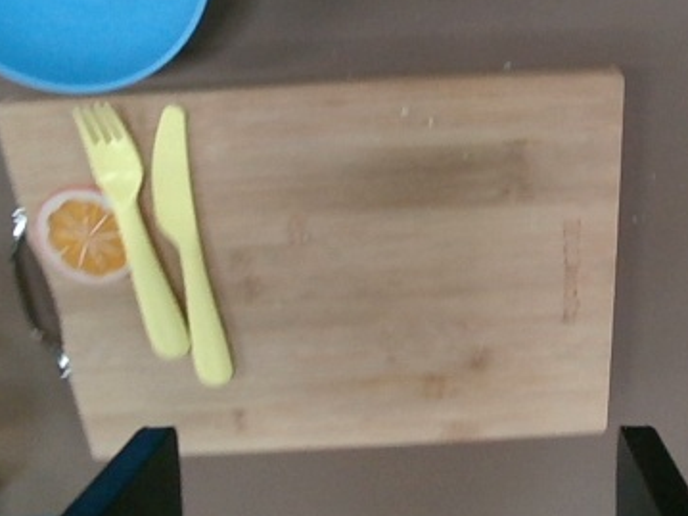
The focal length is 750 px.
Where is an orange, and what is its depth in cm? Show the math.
Position in the image: (77, 225)
Endpoints: (64, 191), (91, 281)
Apparent span = √((91 − 64)² + (281 − 191)²) = 94 px
True span ≈ 5.4 cm
Distance from the camera = focal length × true span / apparent span = 750 × 5.4 / 94 = 43.1 cm
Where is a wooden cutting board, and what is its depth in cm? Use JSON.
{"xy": [409, 234], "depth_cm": 41.7}
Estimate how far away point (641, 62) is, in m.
0.40
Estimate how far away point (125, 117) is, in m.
0.39
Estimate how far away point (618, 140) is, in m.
0.40
